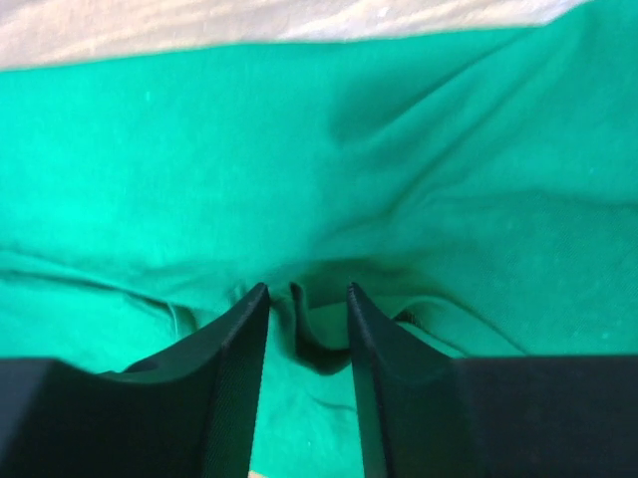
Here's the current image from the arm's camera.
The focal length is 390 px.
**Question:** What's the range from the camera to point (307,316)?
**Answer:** 16.4 cm

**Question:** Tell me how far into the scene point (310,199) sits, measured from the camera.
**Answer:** 15.8 cm

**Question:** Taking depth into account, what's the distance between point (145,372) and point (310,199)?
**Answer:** 10.1 cm

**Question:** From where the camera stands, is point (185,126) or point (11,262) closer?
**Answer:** Point (185,126)

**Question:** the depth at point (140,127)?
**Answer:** 19.3 cm

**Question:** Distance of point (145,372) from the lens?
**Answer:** 6.9 cm

